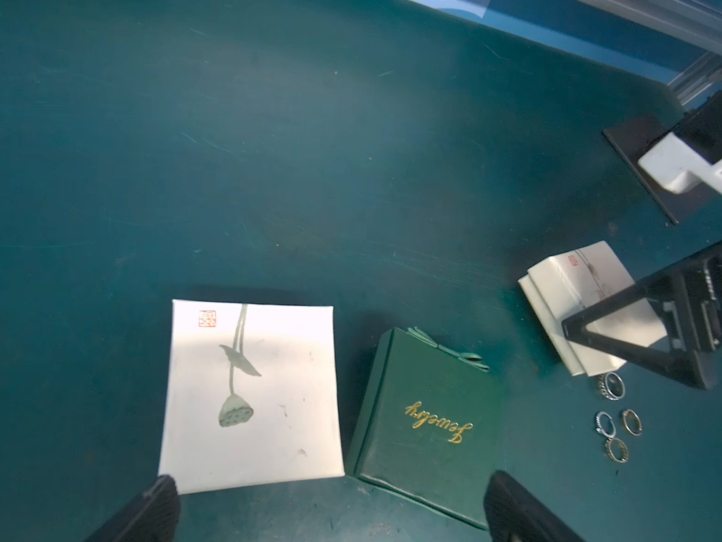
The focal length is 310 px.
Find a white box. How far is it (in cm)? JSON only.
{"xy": [251, 425], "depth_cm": 15.1}
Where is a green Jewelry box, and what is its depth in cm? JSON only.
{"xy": [425, 438], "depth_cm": 17.5}
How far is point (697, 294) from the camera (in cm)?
16.7
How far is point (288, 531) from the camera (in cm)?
17.2
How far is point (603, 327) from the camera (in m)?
0.219
